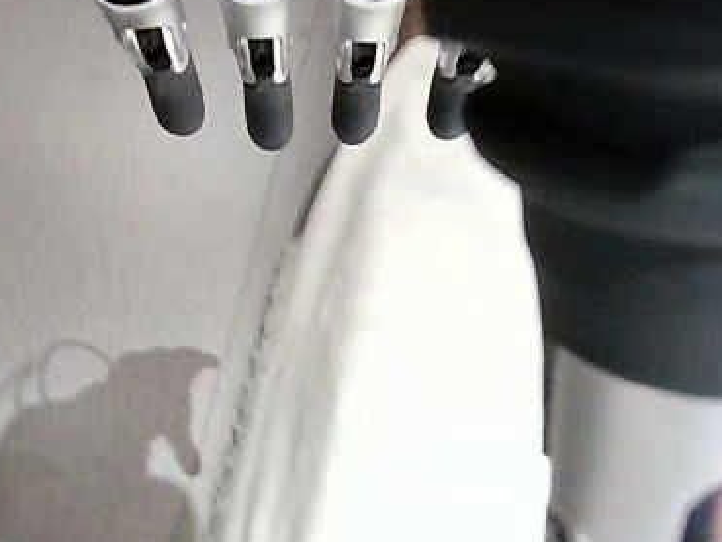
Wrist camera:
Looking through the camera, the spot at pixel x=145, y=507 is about 533 mm away.
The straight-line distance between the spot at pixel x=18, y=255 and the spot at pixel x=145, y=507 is 271 mm.
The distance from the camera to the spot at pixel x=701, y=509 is 81 mm.
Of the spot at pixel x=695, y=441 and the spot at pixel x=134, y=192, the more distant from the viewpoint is the spot at pixel x=134, y=192.
